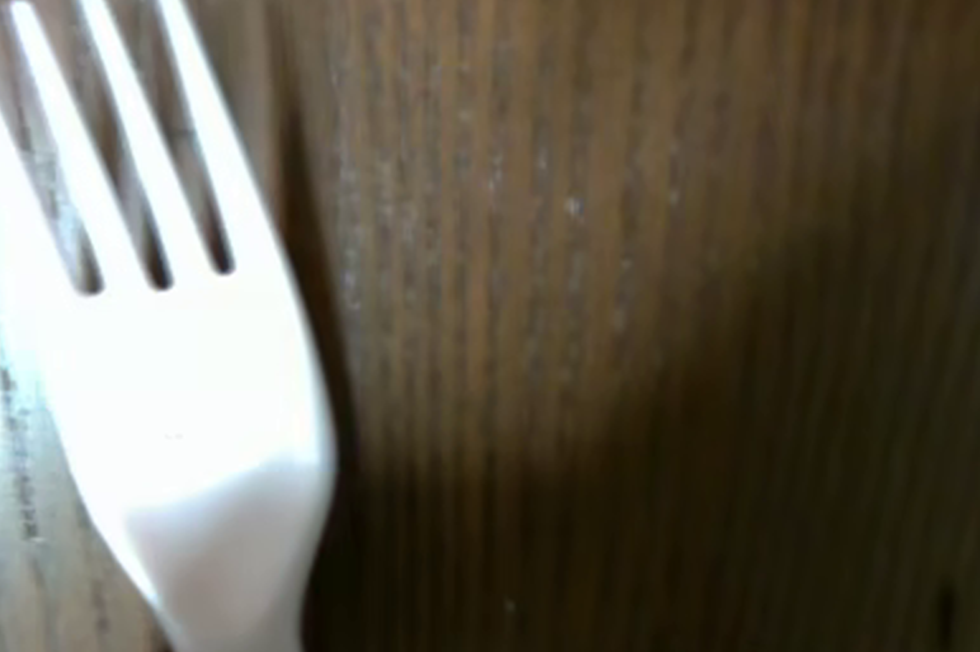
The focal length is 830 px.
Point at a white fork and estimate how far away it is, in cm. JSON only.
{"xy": [178, 366], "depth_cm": 8.1}
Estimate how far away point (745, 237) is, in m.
0.083
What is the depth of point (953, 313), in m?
0.088
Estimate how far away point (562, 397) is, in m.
0.087
